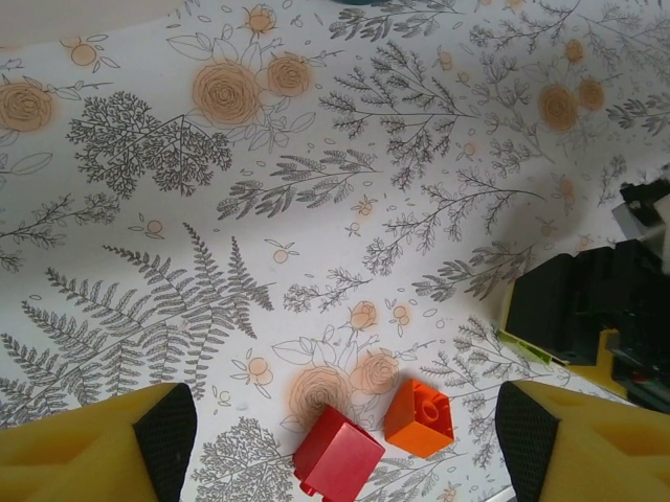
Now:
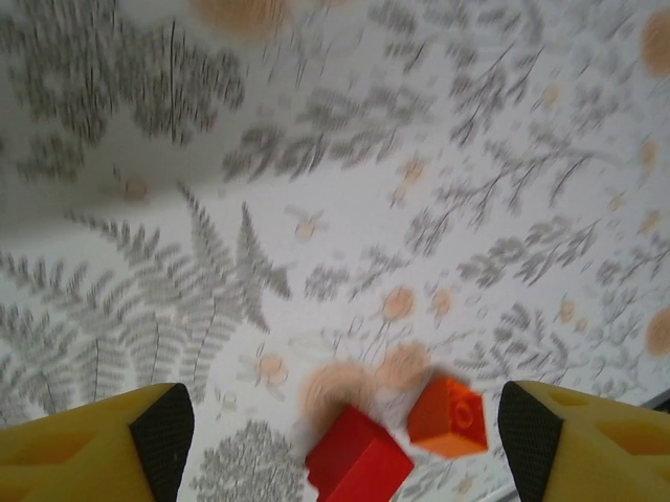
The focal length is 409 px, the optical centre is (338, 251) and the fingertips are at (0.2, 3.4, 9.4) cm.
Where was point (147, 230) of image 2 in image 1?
[161, 258]
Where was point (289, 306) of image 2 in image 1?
[271, 317]
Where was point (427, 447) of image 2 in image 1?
[401, 444]
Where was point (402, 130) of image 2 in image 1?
[352, 179]
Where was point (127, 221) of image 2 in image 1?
[147, 251]
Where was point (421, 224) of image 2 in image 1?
[376, 249]
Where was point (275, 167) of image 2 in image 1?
[256, 209]
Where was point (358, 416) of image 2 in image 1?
[337, 416]
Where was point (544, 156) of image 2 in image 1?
[474, 193]
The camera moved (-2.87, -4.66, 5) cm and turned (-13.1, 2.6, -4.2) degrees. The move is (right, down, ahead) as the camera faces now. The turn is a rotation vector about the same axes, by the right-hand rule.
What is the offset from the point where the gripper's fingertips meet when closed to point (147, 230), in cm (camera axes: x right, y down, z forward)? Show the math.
Same point in image 1: (161, 258)
Lens distortion: small
Corrected for the turn = (161, 258) rotated by (13.1, -2.6, 4.2) degrees = (137, 148)
Shift in y = 148 - 230 = -82 px
Pixels from centre = 148 - 251 = -103 px
Depth = (focal length · move down - pixels from centre · move ahead) / shift = (409 · (-4.66) - (-103) · 5) / (-82) = (-1905.94 - (-515)) / (-82) = -1390.94 / (-82) = 17.0 cm
Right of the camera = (x - centre x) · depth / focal length = (147 - 338) · 17.0 / 409 = -7.9 cm
Down from the camera = (y - centre y) · depth / focal length = (230 - 251) · 17.0 / 409 = -0.9 cm
From the fingertips = (right, down, depth) - fingertips = (-7.9, -0.9, 17.0) - (0.2, 3.4, 9.4) = (-8.1, -4.3, 7.6) cm
Is that point where the fingertips would close? no
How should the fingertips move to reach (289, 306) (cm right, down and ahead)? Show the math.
Same point in image 1: (271, 317)
Lens distortion: small
Corrected for the turn = (271, 317) rotated by (13.1, -2.6, 4.2) degrees = (251, 217)
Shift in y = 217 - 306 = -89 px
Pixels from centre = 217 - 251 = -34 px
Depth = (focal length · move down - pixels from centre · move ahead) / shift = (409 · (-4.66) - (-34) · 5) / (-89) = (-1905.94 - (-170)) / (-89) = -1735.94 / (-89) = 19.5 cm
Right of the camera = (x - centre x) · depth / focal length = (289 - 338) · 19.5 / 409 = -2.3 cm
Down from the camera = (y - centre y) · depth / focal length = (306 - 251) · 19.5 / 409 = 2.6 cm
From the fingertips = (right, down, depth) - fingertips = (-2.3, 2.6, 19.5) - (0.2, 3.4, 9.4) = (-2.5, -0.8, 10.1) cm
Is that point where the fingertips would close? no
